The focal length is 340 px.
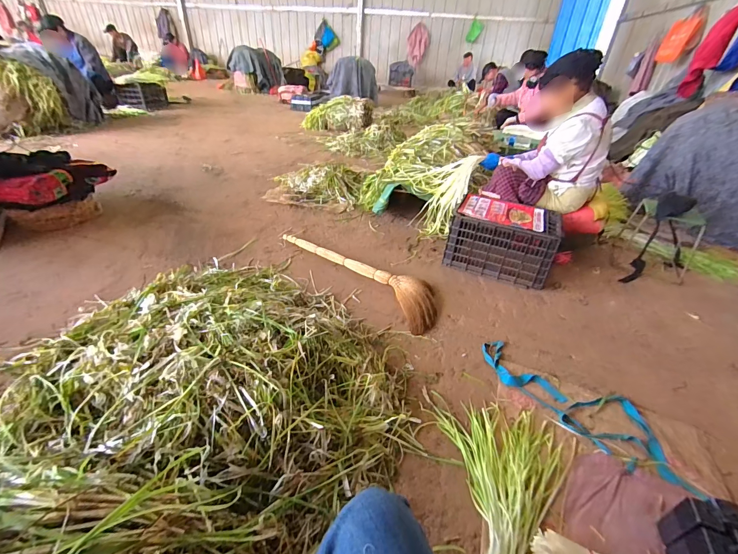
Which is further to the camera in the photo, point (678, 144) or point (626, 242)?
point (678, 144)

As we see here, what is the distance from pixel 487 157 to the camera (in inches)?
72.30

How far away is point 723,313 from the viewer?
1455 mm

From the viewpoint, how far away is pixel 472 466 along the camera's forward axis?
85.5cm

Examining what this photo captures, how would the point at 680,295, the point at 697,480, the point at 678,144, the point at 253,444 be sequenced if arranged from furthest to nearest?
the point at 678,144 → the point at 680,295 → the point at 697,480 → the point at 253,444

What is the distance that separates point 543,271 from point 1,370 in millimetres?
1900

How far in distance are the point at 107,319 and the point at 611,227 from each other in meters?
2.48

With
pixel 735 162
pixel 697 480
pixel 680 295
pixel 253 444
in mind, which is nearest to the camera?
pixel 253 444

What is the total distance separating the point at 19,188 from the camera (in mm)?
1476

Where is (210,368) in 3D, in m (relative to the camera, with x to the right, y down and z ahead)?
(-0.400, 0.231, 0.857)

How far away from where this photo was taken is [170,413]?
77.9 centimetres

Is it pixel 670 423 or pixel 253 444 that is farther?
pixel 670 423

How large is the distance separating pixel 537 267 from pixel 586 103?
74.7 centimetres

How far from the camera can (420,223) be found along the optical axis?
1.95 metres

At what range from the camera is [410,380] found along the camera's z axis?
3.557 ft

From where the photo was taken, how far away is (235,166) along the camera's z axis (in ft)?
8.56

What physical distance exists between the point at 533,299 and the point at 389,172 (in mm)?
1067

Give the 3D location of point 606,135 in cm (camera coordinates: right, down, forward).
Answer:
(103.3, -61.4, 147.6)

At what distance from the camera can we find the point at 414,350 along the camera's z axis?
1188 mm

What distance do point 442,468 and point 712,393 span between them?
1.00 meters

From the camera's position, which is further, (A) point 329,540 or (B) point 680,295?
(B) point 680,295

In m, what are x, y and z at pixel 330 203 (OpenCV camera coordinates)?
(-0.239, -0.455, 2.116)

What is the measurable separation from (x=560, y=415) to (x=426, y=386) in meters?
0.39
